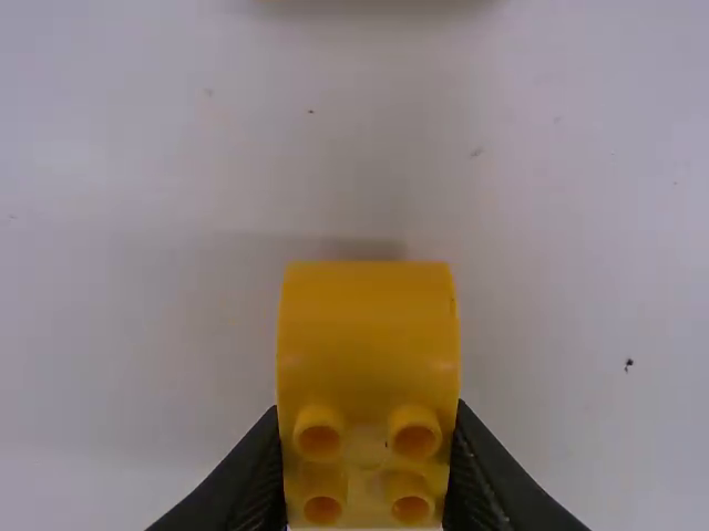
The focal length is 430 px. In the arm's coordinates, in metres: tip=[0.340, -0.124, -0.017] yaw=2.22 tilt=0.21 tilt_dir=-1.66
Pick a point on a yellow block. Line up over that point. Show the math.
Yellow block: pixel (369, 322)
Where the gripper would land: (366, 426)
Gap right in the image: about 0.002 m
Gap up in the image: about 0.031 m
Image right, in the arm's axes = (cos(yaw), sin(yaw)) = (cos(2.22), sin(2.22)) = (-0.605, 0.797)
Image up, in the arm's axes = (-sin(yaw), cos(yaw)) = (-0.797, -0.605)
Move = gap right * image right + gap up * image up = 0.002 * (-0.605, 0.797) + 0.031 * (-0.797, -0.605) = (-0.026, -0.017) m
New position = tip + move = (0.340, -0.124) + (-0.026, -0.017) = (0.314, -0.141) m
Length of the move = sqrt((-0.026)^2 + (-0.017)^2) = 0.031 m
Already lined up (within 0.02 m)? 0.031 >= 0.02, so no
